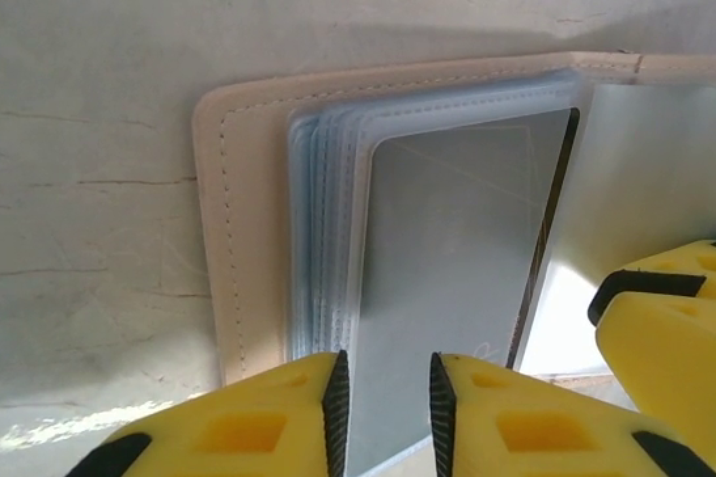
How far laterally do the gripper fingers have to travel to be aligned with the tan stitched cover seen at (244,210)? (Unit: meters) left: 0.026 metres
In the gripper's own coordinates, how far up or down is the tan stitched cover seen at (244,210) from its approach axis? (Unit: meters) up: 0.029 metres
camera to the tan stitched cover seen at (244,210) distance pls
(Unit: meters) 0.089 metres
